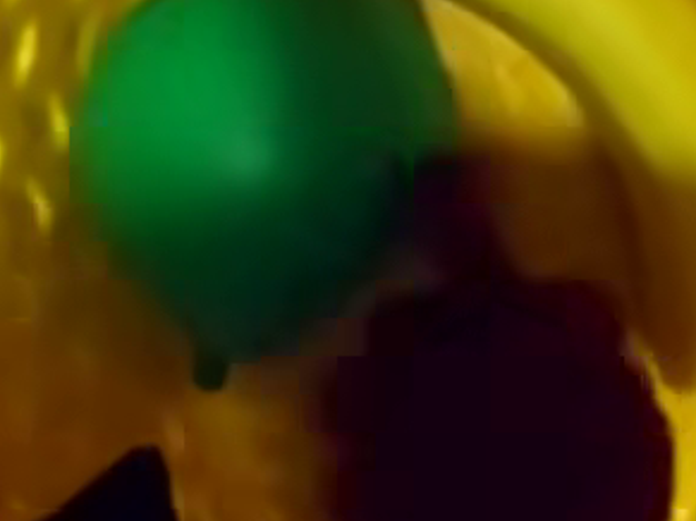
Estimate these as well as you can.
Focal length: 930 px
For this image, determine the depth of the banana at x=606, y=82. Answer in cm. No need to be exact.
16 centimetres

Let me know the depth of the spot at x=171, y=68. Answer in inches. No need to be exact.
5 inches

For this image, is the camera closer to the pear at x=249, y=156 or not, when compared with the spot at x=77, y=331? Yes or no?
yes

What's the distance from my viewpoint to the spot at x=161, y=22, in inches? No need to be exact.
5 inches

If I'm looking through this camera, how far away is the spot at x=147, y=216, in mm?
135 millimetres

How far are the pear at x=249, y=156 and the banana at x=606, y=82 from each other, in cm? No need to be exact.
7 centimetres

